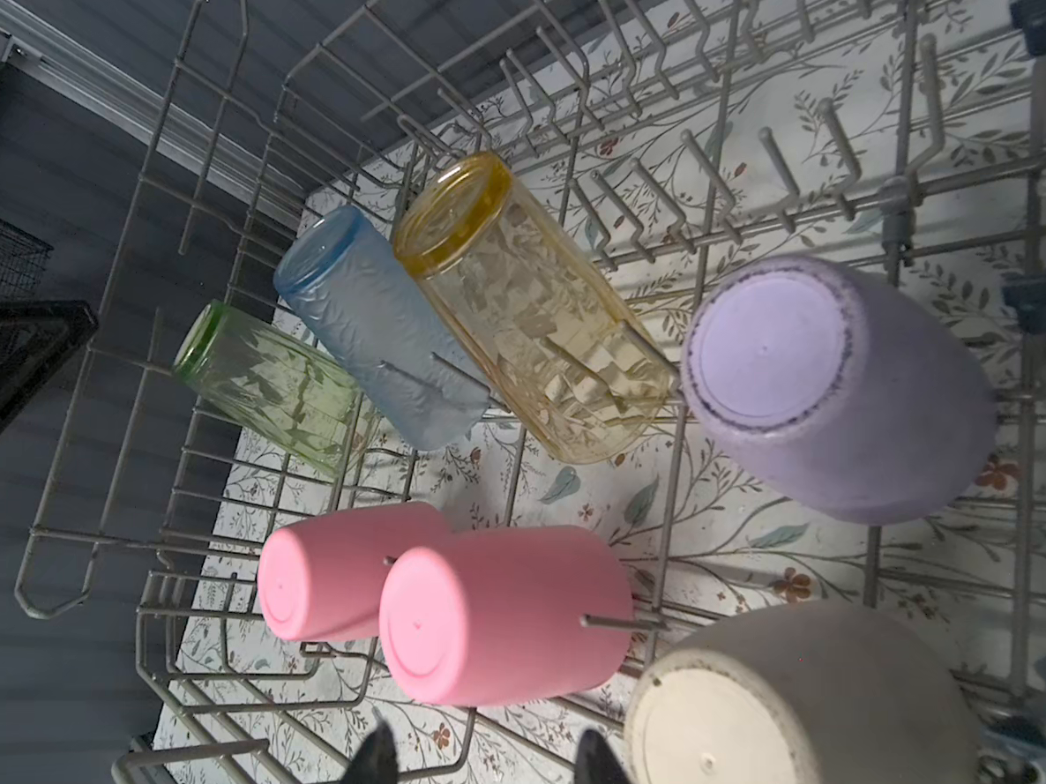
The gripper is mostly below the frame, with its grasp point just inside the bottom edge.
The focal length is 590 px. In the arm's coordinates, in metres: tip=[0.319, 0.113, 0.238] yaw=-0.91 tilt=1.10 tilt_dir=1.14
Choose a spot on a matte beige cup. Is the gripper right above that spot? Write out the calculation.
Matte beige cup: at (804, 750)
Going straight down, the gripper lands at: (709, 754)
Gap right in the image ≈ 0.022 m
Gap up in the image ≈ 0.001 m
Image right, in the arm's axes = (cos(yaw), sin(yaw)) = (cos(-0.91), sin(-0.91)) = (0.614, -0.790)
Image up, in the arm's axes = (-sin(yaw), cos(yaw)) = (0.790, 0.614)
Move = gap right × image right + gap up × image up = 0.022 × (0.614, -0.790) + 0.001 × (0.790, 0.614) = (0.014, -0.017) m
Target = tip + move = (0.319, 0.113) + (0.014, -0.017) = (0.333, 0.096) m
Length of the move = √(0.014² + (-0.017)²) = 0.022 m
Lined up (within 0.02 m)? 0.022 ≥ 0.02, so no
